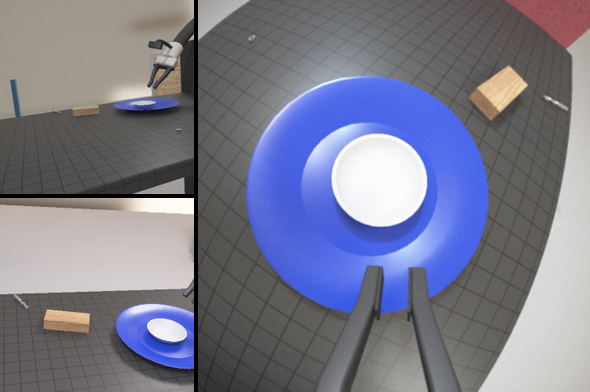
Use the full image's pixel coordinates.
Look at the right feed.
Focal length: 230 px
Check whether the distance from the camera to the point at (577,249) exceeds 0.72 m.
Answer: yep
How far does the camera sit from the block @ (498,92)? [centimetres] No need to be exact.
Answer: 26 cm
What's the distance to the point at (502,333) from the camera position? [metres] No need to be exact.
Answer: 0.22 m
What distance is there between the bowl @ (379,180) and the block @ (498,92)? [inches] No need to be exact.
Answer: 8 in
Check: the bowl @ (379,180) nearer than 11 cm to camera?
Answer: nope
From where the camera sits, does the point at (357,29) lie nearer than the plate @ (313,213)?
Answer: nope
